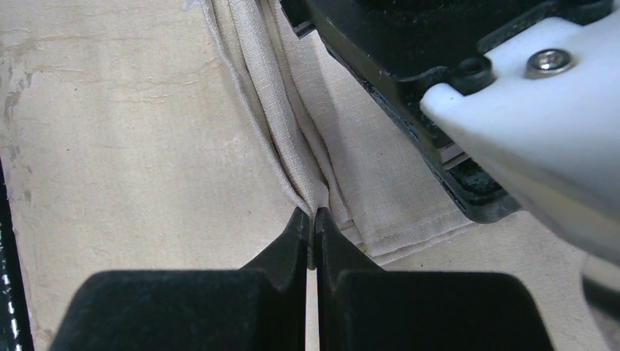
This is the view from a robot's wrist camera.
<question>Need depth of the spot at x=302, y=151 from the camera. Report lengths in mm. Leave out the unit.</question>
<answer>163</answer>
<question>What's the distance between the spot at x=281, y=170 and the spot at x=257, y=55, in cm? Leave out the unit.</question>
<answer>5.5</answer>
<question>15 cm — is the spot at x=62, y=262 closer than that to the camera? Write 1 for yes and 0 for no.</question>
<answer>0</answer>
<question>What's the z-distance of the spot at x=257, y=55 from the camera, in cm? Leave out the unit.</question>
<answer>15.0</answer>
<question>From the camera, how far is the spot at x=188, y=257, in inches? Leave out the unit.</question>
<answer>8.1</answer>
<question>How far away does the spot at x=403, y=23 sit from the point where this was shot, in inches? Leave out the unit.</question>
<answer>2.5</answer>
